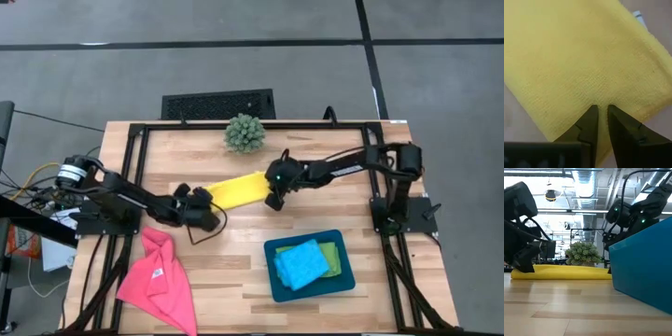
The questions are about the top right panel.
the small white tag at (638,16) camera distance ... 11.6 centimeters
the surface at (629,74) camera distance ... 10.6 centimeters
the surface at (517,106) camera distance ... 10.5 centimeters
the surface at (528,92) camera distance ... 10.7 centimeters
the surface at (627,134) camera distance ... 6.7 centimeters
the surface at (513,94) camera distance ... 10.7 centimeters
